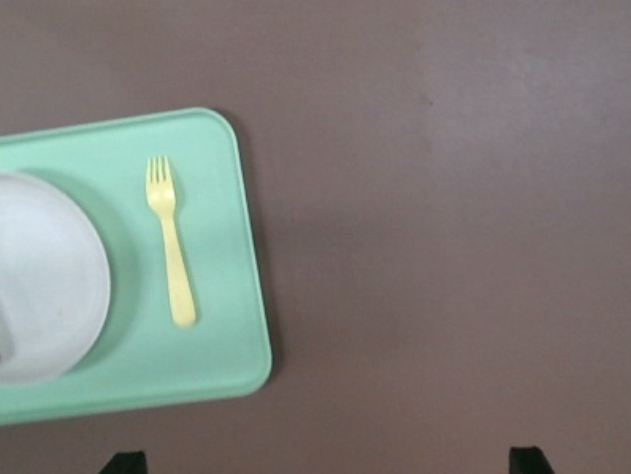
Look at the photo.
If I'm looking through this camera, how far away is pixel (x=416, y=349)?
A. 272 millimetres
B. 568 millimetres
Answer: B.
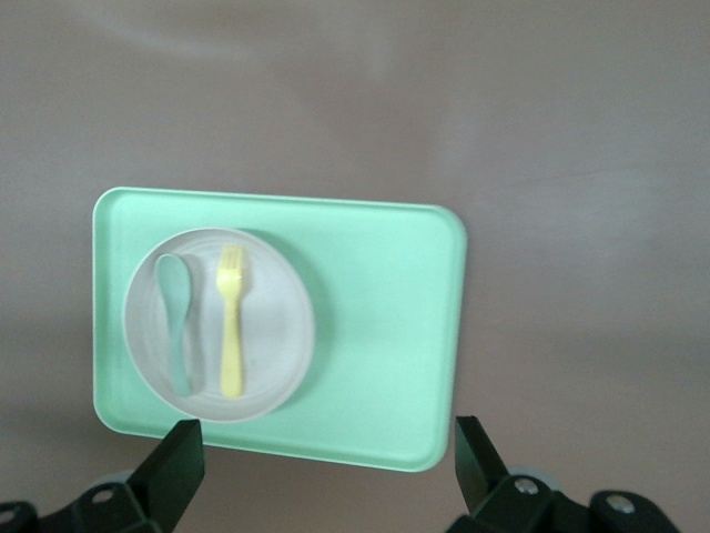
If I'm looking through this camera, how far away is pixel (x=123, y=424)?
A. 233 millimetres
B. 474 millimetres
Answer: B.
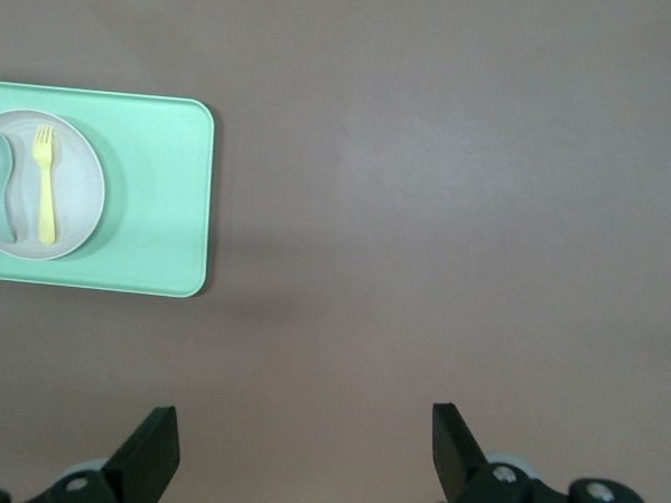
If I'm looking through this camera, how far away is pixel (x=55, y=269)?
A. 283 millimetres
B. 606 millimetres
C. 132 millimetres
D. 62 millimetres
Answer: B.
